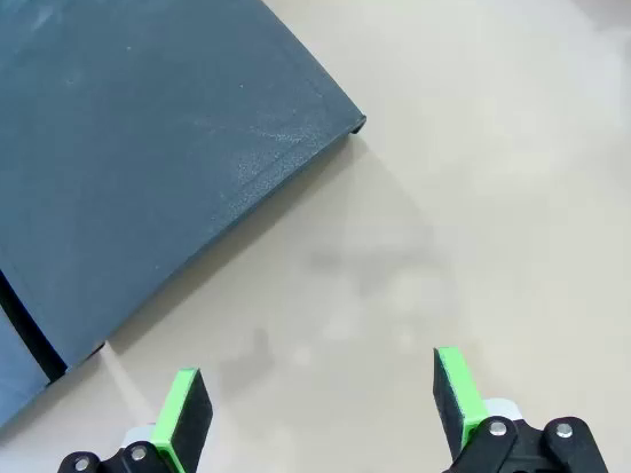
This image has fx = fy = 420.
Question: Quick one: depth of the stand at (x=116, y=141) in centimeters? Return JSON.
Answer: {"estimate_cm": 19.3}

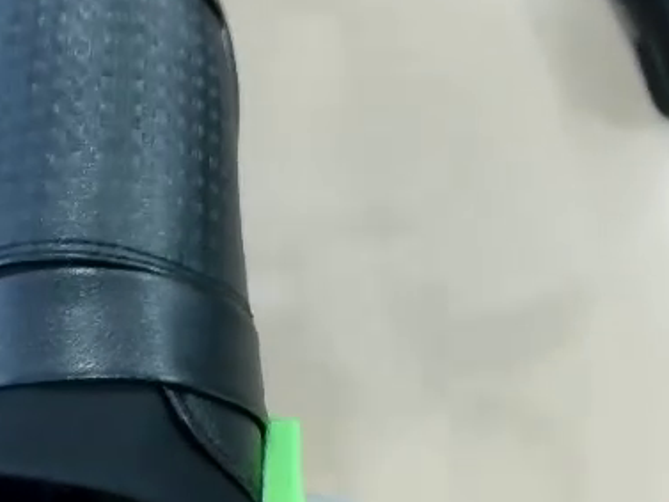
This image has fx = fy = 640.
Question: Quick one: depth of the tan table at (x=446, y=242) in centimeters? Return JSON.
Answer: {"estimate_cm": 45.4}

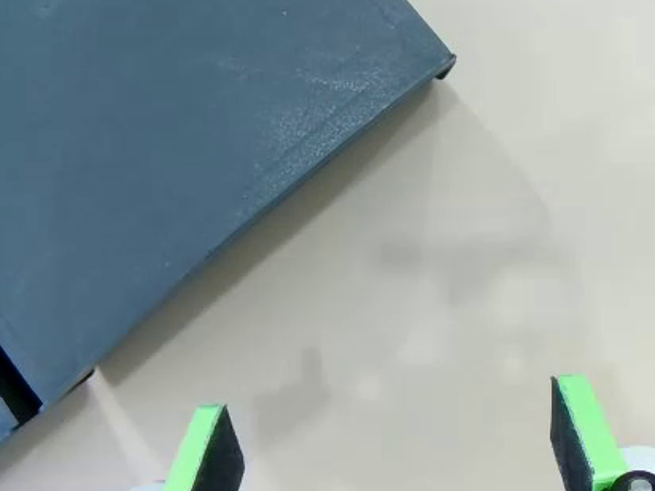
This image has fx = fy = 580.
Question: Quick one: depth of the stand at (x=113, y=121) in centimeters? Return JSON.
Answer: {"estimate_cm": 20.2}

